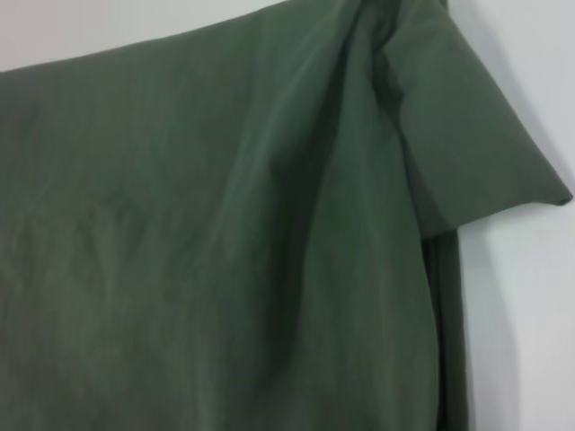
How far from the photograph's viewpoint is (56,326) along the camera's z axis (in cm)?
28.4

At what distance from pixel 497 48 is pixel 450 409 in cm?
17.0

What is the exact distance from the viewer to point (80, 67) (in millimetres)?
376

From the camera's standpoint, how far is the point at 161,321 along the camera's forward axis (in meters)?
0.258

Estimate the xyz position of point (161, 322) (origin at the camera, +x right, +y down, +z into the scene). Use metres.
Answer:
(-0.062, 0.050, 0.258)

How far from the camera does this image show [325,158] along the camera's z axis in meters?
0.264

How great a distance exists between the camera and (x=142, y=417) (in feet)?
0.806

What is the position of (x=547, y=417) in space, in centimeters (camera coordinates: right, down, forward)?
(8.9, 7.0, 19.3)

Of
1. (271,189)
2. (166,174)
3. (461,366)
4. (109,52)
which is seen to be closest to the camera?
(461,366)

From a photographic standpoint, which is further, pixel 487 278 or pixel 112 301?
pixel 112 301

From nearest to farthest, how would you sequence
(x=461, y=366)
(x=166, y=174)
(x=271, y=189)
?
(x=461, y=366) < (x=271, y=189) < (x=166, y=174)

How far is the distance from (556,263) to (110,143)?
0.834ft

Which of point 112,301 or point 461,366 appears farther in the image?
point 112,301

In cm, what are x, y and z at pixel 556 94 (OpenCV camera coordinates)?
(11.6, -5.4, 24.3)

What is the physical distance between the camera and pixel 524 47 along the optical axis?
0.260m

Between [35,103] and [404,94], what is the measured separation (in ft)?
0.848

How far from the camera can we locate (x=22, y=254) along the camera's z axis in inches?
12.49

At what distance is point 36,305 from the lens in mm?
296

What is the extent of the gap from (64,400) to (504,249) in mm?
214

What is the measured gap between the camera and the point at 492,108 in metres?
0.243

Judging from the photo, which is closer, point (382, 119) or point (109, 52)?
point (382, 119)

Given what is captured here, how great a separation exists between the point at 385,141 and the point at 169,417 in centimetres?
15.8

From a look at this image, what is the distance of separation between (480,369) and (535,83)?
0.131 m
